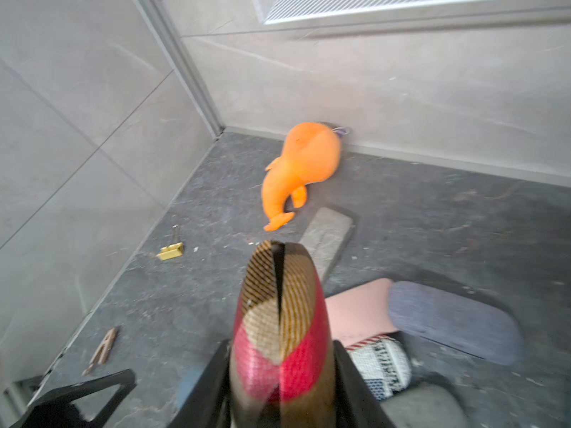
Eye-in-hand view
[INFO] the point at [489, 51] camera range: 33.1 centimetres.
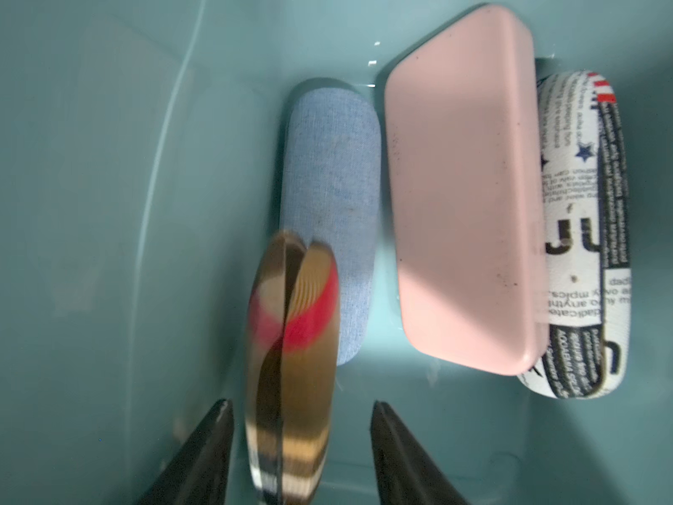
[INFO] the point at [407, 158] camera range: 16.5 centimetres.
